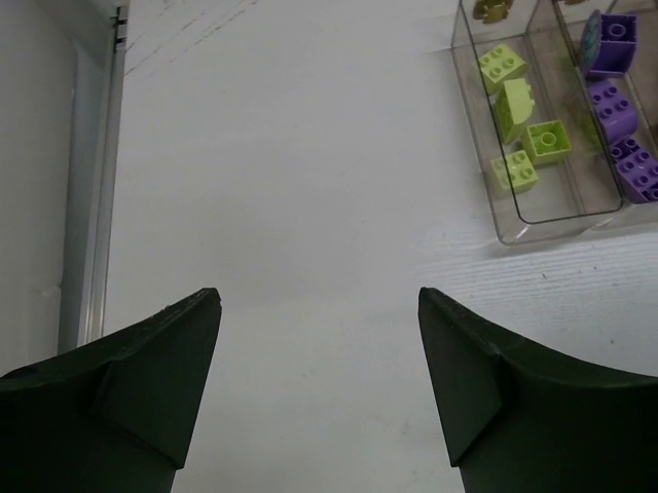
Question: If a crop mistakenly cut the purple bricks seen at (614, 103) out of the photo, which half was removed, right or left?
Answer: Right

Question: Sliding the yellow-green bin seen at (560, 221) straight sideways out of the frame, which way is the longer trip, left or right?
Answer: Left

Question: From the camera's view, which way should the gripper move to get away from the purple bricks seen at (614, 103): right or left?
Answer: Left

